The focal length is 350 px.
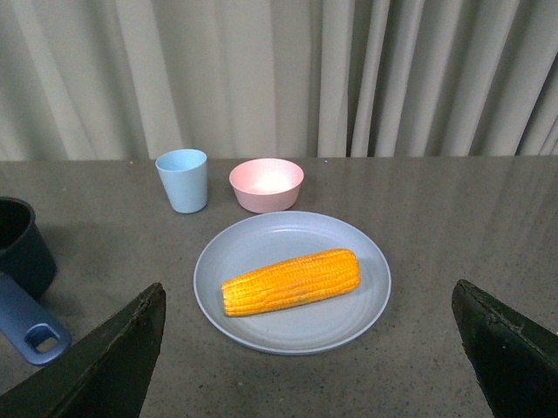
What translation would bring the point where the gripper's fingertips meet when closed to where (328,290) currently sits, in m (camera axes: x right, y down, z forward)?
(0.045, 0.060, 0.272)

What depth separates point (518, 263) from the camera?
1.481ft

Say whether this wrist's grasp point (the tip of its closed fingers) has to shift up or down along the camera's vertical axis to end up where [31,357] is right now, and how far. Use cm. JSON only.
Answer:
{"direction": "down", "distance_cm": 8.2}

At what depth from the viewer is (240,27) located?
578 millimetres

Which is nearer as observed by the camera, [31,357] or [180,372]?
[31,357]

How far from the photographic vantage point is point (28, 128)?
2.343ft

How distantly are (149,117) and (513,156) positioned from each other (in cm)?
74.9

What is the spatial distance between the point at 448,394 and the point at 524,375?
11.25 inches

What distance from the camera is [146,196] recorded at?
23.61 inches

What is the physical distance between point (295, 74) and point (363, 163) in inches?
8.56

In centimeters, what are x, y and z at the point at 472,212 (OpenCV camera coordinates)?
(30.9, -0.2, 55.2)

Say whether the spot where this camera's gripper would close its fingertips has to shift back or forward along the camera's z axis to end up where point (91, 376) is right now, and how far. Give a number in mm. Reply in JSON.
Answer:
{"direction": "back", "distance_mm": 34}

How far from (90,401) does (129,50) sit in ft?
2.139

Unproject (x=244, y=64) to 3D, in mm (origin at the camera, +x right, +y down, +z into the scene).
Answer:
(-61, -265, 613)

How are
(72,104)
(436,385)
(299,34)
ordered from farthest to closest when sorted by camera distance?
(72,104)
(299,34)
(436,385)

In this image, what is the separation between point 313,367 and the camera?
332 millimetres

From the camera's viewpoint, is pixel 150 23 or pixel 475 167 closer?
pixel 150 23

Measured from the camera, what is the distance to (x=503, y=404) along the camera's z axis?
80 millimetres

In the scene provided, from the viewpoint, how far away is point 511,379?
0.255 ft

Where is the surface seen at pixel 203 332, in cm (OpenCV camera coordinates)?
(-8.0, 12.6, 36.6)

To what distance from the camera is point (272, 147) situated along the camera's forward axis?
2.324ft

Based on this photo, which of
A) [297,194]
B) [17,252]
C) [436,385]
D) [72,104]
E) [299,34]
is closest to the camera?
[436,385]

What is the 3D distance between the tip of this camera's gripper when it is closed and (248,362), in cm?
26.9

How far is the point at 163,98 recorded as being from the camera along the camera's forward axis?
0.640 m

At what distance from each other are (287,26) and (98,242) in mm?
464

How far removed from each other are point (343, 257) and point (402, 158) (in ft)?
1.359
